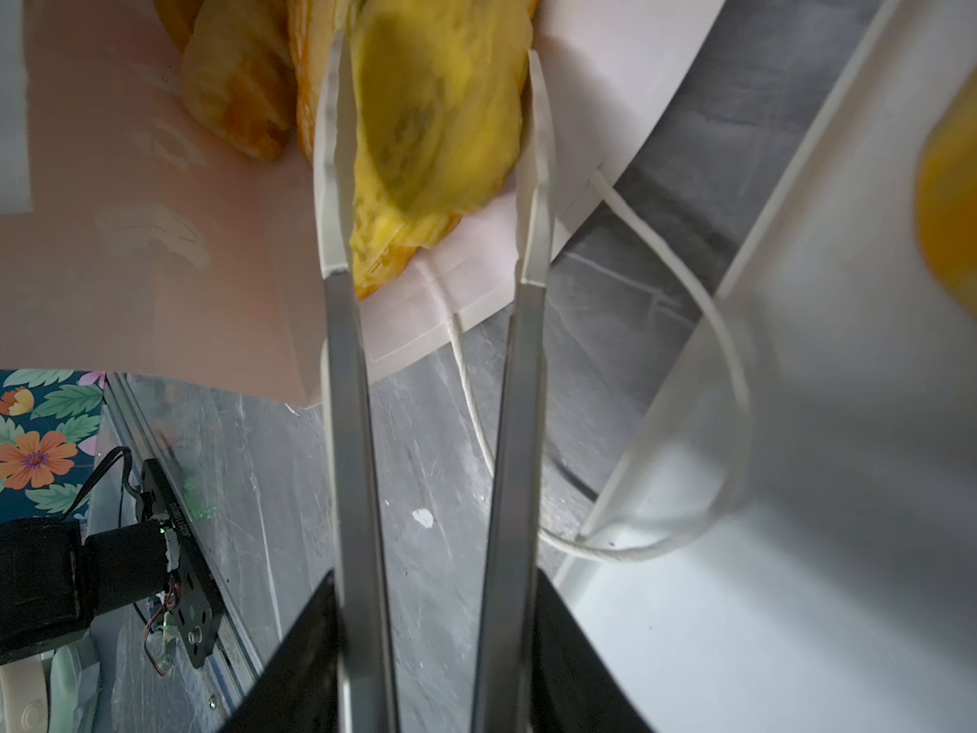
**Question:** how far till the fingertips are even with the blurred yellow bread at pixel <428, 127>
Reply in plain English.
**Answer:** About 0.087m along the axis.

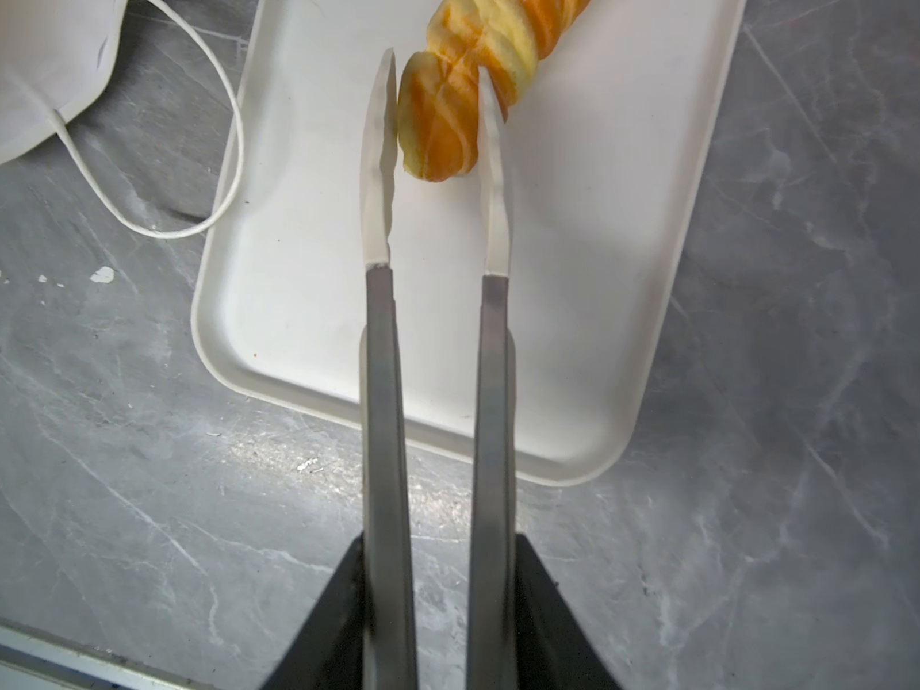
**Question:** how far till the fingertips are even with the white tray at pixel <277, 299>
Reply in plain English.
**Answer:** About 0.127m along the axis.

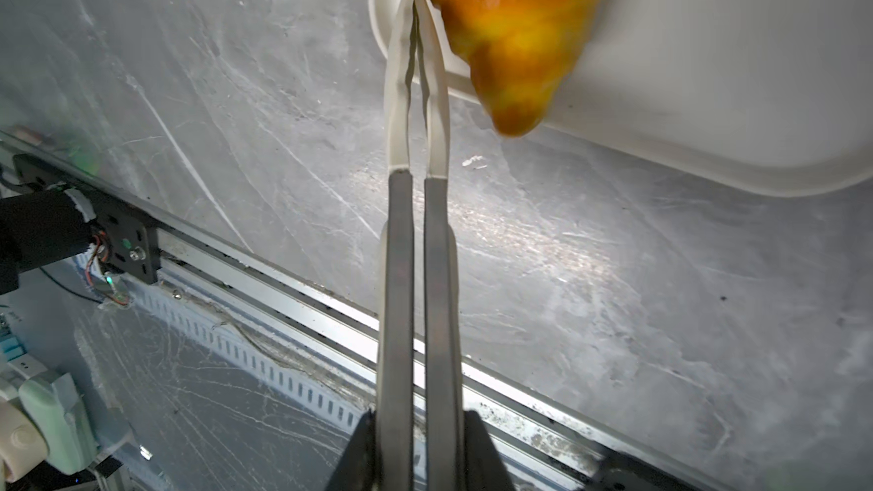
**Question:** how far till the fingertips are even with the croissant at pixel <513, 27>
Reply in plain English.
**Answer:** About 0.061m along the axis.

